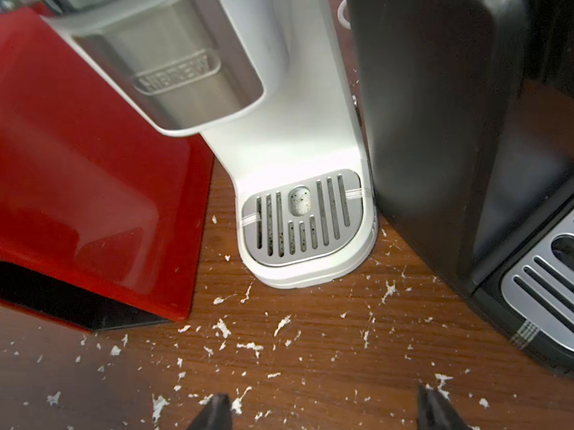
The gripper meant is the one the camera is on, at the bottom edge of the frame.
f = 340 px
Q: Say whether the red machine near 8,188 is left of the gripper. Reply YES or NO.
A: YES
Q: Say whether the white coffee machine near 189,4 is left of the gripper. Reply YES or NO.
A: YES
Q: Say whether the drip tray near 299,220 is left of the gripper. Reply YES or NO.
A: YES
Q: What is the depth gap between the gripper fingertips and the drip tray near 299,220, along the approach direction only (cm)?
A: approx. 18.4 cm
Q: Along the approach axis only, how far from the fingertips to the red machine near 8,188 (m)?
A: approx. 0.105 m
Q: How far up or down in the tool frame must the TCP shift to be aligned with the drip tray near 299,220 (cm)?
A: 3.4 cm down
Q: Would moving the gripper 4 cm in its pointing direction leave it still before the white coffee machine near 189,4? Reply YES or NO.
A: YES
